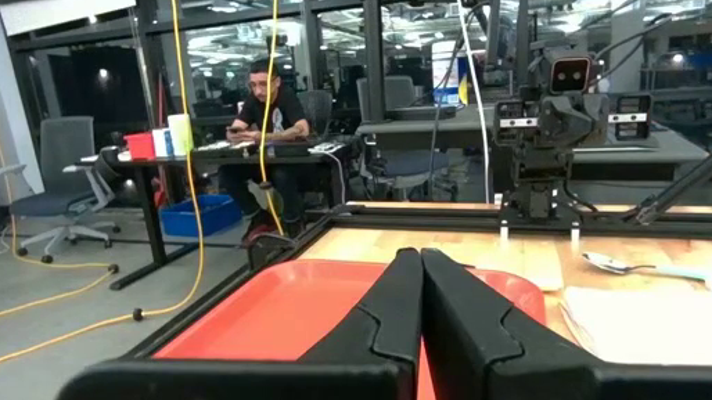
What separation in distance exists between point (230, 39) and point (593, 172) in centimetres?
378.9

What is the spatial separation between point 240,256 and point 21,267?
5.510ft

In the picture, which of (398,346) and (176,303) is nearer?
(398,346)

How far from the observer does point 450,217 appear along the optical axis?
0.81m

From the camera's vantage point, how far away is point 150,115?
3.99 metres

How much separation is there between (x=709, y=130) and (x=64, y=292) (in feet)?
15.71

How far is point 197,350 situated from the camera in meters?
0.47

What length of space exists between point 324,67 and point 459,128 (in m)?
2.91

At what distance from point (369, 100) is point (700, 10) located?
10.976 feet

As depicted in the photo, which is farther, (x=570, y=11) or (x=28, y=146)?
(x=28, y=146)

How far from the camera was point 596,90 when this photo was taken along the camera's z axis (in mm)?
573

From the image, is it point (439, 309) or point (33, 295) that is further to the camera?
point (33, 295)

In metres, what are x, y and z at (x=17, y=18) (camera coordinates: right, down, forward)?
(-3.158, -1.691, 4.193)

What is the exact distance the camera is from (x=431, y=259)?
0.10 meters

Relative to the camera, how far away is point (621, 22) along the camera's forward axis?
127.38 inches

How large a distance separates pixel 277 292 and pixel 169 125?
7.067 ft

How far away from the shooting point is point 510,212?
0.77m

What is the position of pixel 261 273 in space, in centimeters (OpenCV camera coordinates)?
(-12.8, 9.9, 60.9)

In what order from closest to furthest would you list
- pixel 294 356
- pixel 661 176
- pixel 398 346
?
pixel 398 346 < pixel 294 356 < pixel 661 176

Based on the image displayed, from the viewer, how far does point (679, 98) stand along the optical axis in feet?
11.08

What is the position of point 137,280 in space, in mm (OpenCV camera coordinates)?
(-1437, 530, 2973)

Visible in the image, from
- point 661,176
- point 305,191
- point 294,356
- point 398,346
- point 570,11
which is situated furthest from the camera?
point 570,11

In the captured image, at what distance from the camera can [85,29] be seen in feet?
13.64
